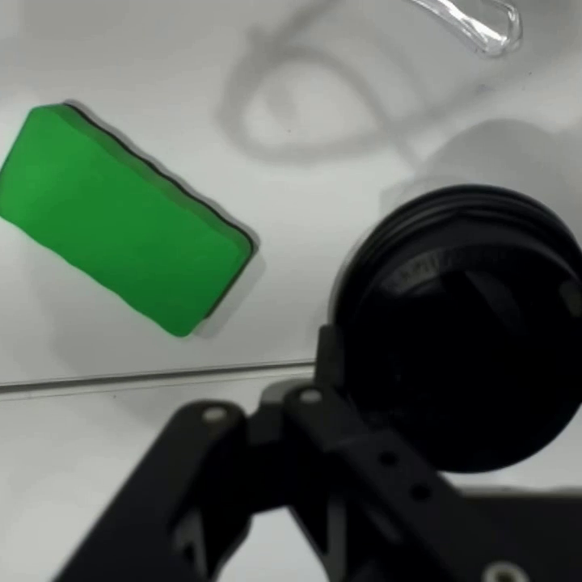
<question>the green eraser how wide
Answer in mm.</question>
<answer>57</answer>
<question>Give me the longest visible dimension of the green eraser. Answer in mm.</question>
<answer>105</answer>
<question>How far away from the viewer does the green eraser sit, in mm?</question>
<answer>253</answer>
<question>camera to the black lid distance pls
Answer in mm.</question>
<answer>156</answer>
